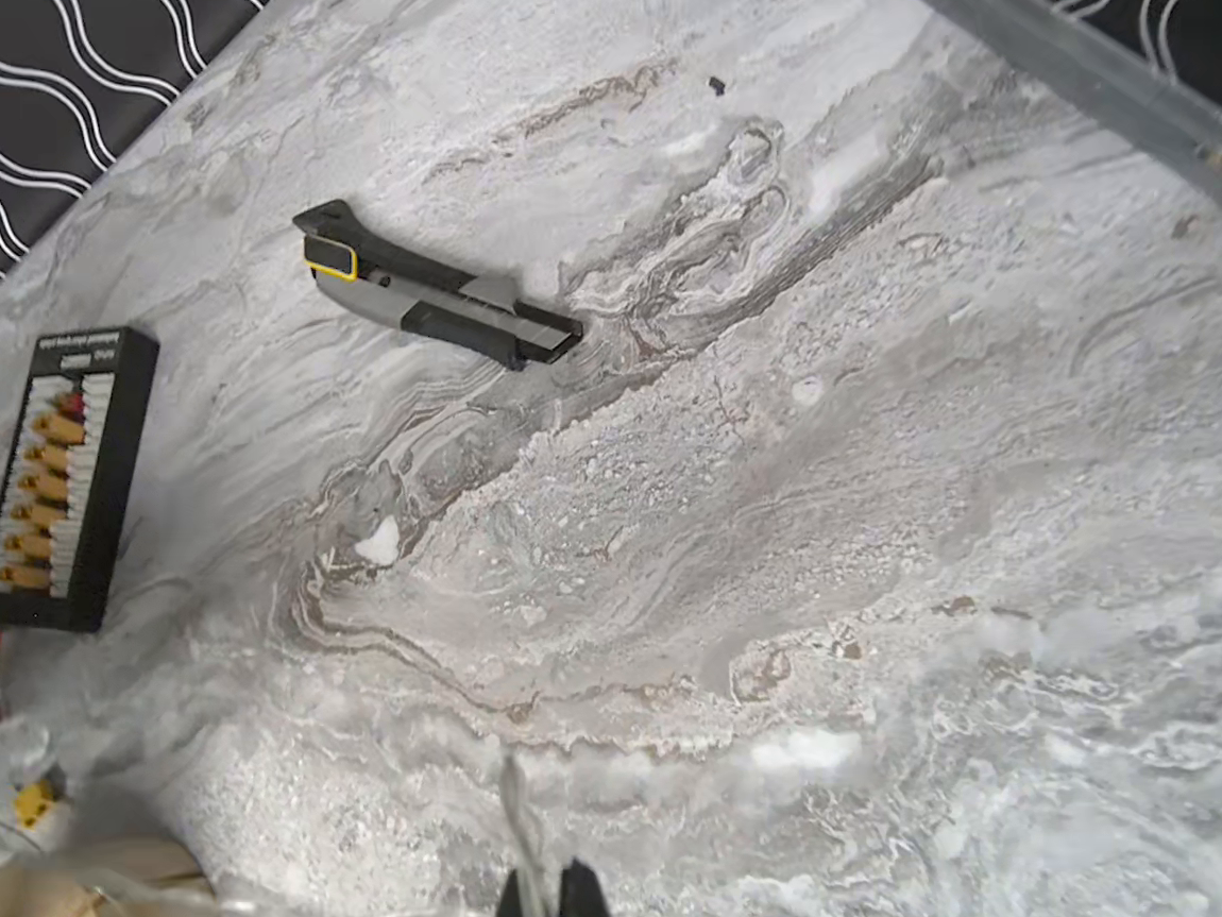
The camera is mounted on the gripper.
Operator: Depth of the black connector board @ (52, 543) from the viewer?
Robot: Around 13.6 inches.
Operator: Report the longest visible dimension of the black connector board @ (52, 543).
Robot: Around 5.6 inches.
